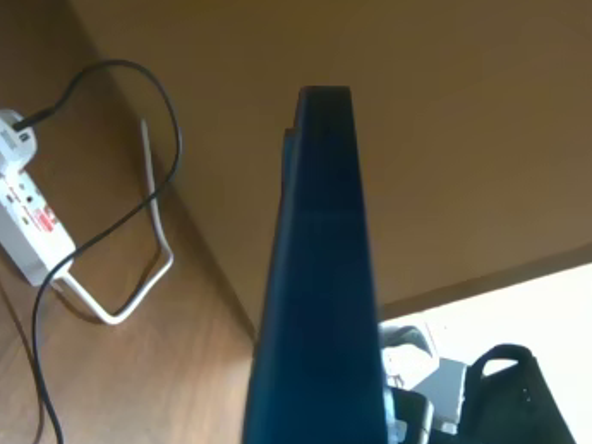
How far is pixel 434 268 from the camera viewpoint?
0.96 meters

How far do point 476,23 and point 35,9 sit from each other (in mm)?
571

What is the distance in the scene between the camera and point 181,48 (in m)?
0.82

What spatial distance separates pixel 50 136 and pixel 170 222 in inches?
10.03

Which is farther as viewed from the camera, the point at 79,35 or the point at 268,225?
the point at 268,225

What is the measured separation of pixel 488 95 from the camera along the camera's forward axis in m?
0.82

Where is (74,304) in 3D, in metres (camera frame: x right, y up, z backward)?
(-0.218, -0.082, -0.562)

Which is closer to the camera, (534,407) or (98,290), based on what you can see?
(534,407)

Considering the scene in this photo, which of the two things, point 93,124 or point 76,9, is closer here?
point 93,124

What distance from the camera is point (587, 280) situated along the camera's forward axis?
3.00 metres

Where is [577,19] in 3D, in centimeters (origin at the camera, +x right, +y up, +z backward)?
(39.4, 28.3, -76.2)

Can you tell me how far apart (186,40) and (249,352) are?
513mm

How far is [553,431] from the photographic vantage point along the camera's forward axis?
250 millimetres

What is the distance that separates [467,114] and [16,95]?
0.60 m

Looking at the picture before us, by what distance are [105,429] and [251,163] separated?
18.63 inches

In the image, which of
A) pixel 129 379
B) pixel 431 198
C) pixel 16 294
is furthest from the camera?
pixel 431 198

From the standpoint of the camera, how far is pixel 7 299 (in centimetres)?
48.1

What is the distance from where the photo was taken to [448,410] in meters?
0.19

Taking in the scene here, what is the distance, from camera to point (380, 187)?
0.90m

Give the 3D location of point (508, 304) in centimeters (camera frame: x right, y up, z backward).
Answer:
(121.9, -47.2, -309.7)

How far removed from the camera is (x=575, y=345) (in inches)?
124.76

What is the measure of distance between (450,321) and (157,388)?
2758mm

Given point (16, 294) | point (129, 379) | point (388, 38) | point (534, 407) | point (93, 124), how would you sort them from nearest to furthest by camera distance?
point (534, 407) → point (16, 294) → point (129, 379) → point (93, 124) → point (388, 38)
